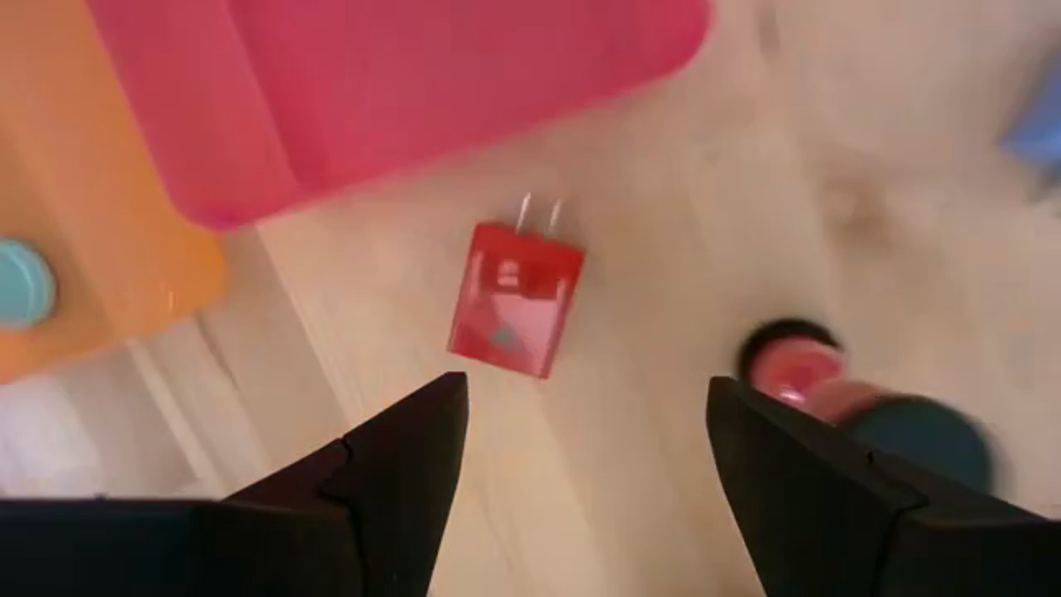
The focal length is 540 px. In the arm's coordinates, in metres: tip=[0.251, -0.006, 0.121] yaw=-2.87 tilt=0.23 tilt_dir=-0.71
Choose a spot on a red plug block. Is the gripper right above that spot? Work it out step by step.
Red plug block: pixel (524, 266)
Spot straight below the gripper: (597, 300)
Error right in the image ≈ -0.029 m
Error up in the image ≈ 0.016 m
Image right, in the arm's axes = (cos(yaw), sin(yaw)) = (cos(-2.87), sin(-2.87)) = (-0.963, -0.268)
Image up, in the arm's axes = (-sin(yaw), cos(yaw)) = (0.268, -0.963)
Move = error right × image right + error up × image up = -0.029 × (-0.963, -0.268) + 0.016 × (0.268, -0.963) = (0.032, -0.008) m
Target = tip + move = (0.251, -0.006) + (0.032, -0.008) = (0.283, -0.014) m
Length of the move = √(0.032² + (-0.008)²) = 0.033 m
Lined up (within 0.02 m)? 0.033 ≥ 0.02, so no
